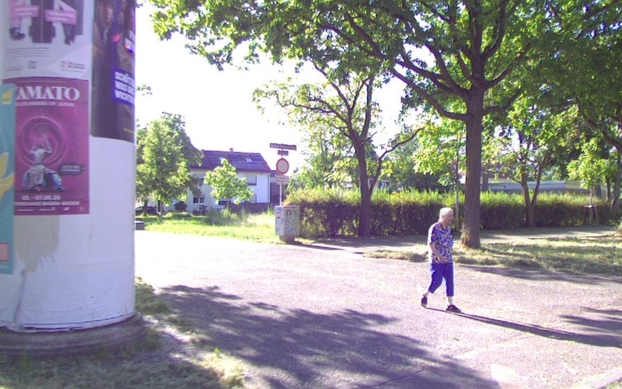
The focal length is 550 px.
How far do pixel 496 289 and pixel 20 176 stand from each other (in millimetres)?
7907

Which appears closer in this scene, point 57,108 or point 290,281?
point 57,108

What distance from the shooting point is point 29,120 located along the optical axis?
195 inches

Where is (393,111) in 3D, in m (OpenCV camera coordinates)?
(3.38, -3.26, 22.60)

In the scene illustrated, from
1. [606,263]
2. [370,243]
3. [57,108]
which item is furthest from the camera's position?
[370,243]

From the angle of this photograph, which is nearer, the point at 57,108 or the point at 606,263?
the point at 57,108

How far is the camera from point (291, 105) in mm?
21883

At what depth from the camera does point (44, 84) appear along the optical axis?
496 cm

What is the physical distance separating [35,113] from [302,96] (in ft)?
55.6

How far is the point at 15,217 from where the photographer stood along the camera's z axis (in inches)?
194

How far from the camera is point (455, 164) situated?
1083 inches

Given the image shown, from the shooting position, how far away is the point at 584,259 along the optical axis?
12933mm

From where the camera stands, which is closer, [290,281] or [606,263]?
[290,281]

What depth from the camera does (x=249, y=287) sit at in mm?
9365

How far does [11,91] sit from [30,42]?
47 centimetres

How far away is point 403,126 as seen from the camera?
74.7 feet

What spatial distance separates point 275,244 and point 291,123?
6537 millimetres

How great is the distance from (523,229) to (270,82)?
15.6 m

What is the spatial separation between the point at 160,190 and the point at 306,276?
32.1m

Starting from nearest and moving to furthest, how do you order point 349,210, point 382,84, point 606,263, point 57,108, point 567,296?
point 57,108
point 567,296
point 606,263
point 349,210
point 382,84

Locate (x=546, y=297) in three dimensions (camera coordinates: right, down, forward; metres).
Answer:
(3.88, 1.64, 9.15)

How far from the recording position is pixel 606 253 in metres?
14.4

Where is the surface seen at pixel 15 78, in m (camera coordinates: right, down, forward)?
(-2.68, -1.01, 4.96)
